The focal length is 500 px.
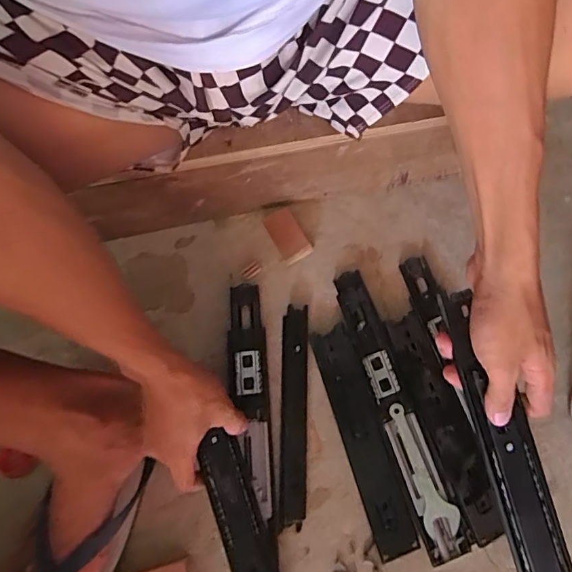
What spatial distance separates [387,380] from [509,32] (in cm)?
40.3

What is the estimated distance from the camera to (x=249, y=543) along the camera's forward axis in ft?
1.847

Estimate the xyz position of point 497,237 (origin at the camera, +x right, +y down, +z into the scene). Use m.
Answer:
(0.151, -0.035, 0.333)

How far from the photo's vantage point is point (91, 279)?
379 millimetres

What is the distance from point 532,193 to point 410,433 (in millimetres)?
331

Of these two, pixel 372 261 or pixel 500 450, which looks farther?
pixel 372 261

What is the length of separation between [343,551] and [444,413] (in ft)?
0.592

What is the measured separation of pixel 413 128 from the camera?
49.7 centimetres

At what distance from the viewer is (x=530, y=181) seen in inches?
12.07

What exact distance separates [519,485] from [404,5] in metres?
0.386

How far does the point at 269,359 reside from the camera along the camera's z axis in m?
0.616

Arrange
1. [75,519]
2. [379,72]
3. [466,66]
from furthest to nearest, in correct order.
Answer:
[75,519]
[379,72]
[466,66]

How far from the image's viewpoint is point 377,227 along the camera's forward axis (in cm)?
62.9

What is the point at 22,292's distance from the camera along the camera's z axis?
353 millimetres

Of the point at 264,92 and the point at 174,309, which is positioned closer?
the point at 264,92

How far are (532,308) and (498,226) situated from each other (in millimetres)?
66

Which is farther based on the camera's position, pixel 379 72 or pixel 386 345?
pixel 386 345

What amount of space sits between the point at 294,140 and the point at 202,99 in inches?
5.82

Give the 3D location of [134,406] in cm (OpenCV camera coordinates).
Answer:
(-14.9, 11.9, 56.0)

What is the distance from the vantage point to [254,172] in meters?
0.545

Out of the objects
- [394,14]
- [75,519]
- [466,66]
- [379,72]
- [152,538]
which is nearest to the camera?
[466,66]

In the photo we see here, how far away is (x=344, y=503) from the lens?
57.2 centimetres

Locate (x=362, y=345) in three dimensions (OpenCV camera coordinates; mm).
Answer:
(95, 67, 589)
